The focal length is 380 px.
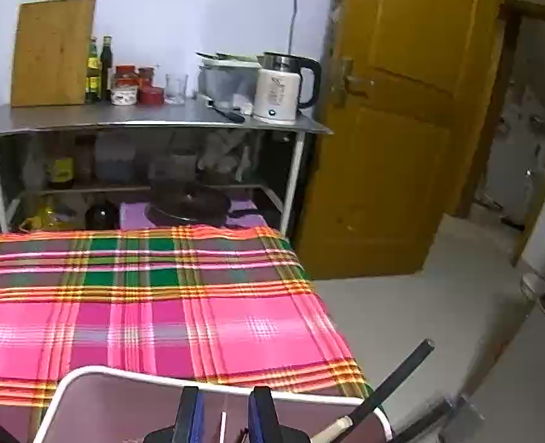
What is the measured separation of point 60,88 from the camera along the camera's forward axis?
4.062ft

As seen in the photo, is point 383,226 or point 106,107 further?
point 383,226

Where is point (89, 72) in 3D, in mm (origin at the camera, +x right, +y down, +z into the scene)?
(-659, -602, 1273)

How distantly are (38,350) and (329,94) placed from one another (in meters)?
1.276

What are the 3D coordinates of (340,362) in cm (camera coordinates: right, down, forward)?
(6.9, 13.4, 35.1)

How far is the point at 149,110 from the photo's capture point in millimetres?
1244

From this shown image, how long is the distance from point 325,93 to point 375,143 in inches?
11.91

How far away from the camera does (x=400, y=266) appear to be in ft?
6.307

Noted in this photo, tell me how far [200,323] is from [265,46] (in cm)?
143.7

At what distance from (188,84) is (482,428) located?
1599 millimetres

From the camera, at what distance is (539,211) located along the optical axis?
231.6cm

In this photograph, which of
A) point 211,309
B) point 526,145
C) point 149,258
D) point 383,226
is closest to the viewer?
point 211,309

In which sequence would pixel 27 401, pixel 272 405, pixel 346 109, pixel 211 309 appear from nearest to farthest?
pixel 272 405
pixel 27 401
pixel 211 309
pixel 346 109

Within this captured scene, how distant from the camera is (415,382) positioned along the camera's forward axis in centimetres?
129.3

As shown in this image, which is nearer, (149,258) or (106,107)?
(149,258)

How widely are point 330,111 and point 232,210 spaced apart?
20.54 inches

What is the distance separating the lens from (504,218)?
3.218m

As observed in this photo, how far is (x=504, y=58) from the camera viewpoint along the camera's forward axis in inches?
99.00

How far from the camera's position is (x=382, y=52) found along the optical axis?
132.3cm

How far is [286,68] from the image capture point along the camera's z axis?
1.172m

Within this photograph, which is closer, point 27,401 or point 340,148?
point 27,401

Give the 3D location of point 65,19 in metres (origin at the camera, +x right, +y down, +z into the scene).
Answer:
(-0.720, -0.808, 1.151)

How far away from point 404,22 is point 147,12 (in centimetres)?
96.8
